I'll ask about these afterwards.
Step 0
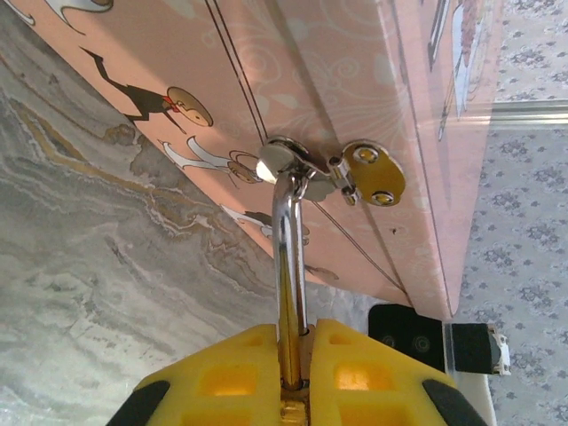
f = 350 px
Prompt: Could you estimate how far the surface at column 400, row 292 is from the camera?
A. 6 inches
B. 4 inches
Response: A

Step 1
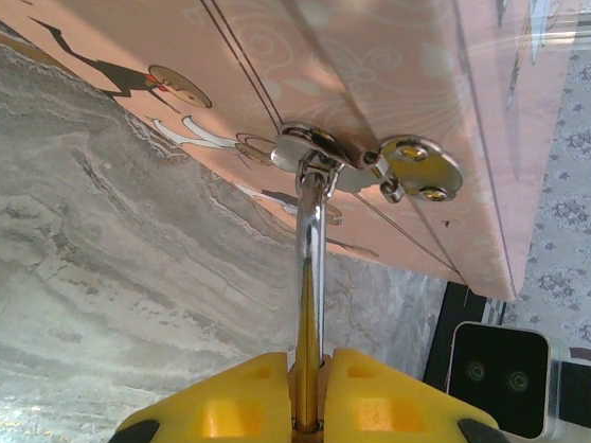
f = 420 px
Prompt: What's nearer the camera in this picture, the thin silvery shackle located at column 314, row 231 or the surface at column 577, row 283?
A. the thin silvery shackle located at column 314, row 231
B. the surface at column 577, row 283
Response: A

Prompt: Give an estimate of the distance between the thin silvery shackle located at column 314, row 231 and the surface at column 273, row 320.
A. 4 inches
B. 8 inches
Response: A

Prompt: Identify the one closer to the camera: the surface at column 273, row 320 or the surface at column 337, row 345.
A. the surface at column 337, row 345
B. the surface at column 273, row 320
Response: B

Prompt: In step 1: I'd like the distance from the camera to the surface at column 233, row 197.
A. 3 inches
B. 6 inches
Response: B

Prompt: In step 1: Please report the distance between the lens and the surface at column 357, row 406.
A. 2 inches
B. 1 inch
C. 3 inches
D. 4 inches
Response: C

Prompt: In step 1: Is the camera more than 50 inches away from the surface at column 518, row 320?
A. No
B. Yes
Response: A

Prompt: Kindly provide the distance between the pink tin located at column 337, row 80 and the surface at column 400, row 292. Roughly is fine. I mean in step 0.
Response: 5 inches

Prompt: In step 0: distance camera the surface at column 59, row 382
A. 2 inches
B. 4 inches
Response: B

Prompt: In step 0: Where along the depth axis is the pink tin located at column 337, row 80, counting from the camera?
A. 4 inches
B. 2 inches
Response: B

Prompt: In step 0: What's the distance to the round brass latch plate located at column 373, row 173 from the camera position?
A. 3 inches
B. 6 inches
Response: A

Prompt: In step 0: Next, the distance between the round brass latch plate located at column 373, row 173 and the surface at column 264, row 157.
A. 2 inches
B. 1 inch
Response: B

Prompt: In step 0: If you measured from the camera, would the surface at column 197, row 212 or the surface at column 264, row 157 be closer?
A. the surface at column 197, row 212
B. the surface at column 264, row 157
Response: B

